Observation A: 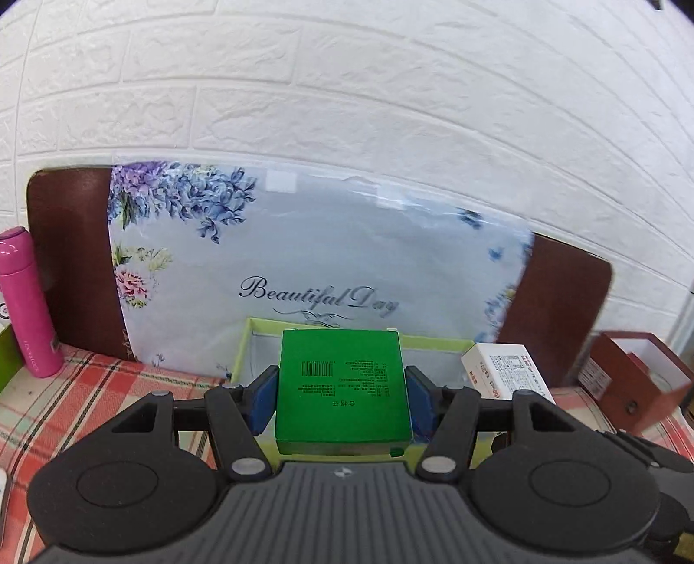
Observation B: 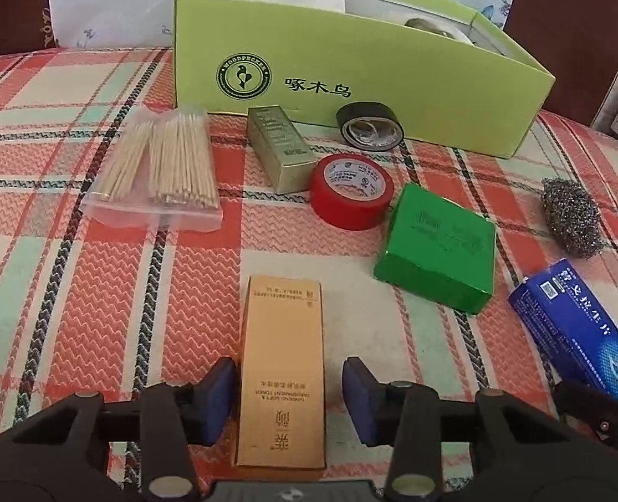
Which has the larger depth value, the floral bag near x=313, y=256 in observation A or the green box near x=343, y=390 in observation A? floral bag
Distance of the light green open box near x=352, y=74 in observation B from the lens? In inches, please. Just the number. 10.3
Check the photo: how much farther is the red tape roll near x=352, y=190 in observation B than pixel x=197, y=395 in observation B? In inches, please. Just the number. 4.7
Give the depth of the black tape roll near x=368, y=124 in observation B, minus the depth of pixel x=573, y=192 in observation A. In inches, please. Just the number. -2.5
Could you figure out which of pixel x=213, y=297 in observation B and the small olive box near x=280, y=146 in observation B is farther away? small olive box near x=280, y=146 in observation B
